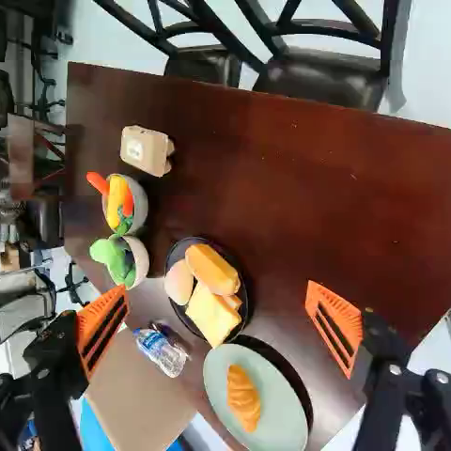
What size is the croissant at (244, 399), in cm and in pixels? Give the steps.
True size ≈ 12.3 cm
Opposite edges: (244, 370), (244, 427)
Size in the image = 427 - 370 = 57 px
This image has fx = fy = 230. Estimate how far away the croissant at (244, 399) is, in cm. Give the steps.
Depth = focal length · true size / size in the image = 230 · 12.3 / 57 = 49.6 cm
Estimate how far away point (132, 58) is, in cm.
172.0
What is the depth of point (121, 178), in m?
0.59
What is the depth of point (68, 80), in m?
0.83
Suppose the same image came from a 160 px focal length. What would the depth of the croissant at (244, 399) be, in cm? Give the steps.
Depth = focal length · true size / size in the image = 160 · 12.3 / 57 = 34.5 cm
